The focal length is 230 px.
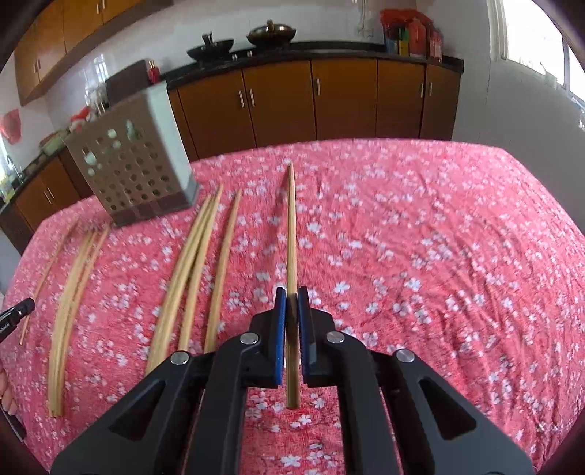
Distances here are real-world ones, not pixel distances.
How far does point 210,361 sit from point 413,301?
0.438ft

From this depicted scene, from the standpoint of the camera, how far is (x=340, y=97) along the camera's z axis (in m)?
1.12

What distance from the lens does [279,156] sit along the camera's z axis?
11.72 inches

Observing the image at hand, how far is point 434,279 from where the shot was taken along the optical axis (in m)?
0.15

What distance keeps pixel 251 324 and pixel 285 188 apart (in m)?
0.18

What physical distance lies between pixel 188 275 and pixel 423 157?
0.34 metres

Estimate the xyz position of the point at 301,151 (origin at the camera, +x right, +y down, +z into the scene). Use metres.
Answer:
(0.014, -0.122, 0.305)

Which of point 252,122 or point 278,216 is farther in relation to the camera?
point 252,122

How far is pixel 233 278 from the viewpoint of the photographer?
16.9 cm

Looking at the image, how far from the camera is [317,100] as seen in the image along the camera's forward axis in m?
1.12

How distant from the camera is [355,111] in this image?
1.20m

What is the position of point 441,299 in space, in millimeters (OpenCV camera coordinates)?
(108, 45, 134)

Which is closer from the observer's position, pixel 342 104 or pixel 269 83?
pixel 269 83

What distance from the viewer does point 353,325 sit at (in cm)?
13.3

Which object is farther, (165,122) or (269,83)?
(269,83)

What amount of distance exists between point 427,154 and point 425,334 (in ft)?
0.92

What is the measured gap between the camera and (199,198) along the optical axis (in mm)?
249

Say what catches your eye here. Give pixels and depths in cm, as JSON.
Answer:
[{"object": "perforated holder", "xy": [135, 172], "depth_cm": 19.1}]
